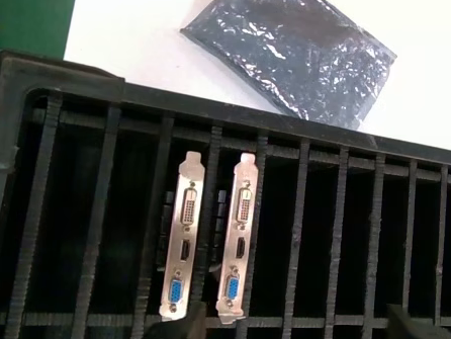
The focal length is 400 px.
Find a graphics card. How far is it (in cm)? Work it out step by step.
Position in the image: (235, 240)
Endpoints: (229, 323), (246, 153)
Span in the image = √((246 − 229)² + (323 − 153)²) = 171 px
Physical span ≈ 13.0 cm
Distance from the camera = focal length × physical span ÷ span in the image = 400 × 13.0 ÷ 171 = 30.4 cm
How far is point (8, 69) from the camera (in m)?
0.243
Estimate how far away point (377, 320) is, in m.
0.356
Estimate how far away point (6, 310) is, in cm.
25.9
